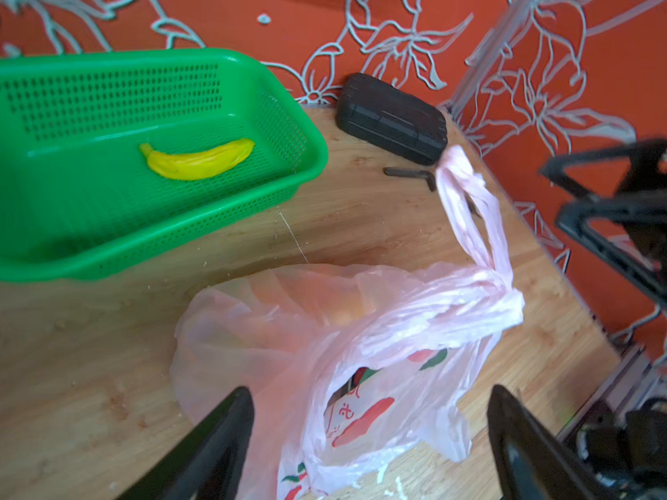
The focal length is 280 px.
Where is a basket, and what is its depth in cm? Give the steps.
Location: (68, 209)
Edge pixels: (136, 52), (147, 259)
Span in the image = √((147 - 136)² + (259 - 52)²) = 207 px
Real span ≈ 26.5 cm
Distance from the camera = focal length × real span / span in the image = 280 × 26.5 / 207 = 35.8 cm
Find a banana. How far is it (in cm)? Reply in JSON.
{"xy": [193, 165], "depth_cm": 40.1}
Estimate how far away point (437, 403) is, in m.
0.215
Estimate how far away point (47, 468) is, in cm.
24.7
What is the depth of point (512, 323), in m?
0.214
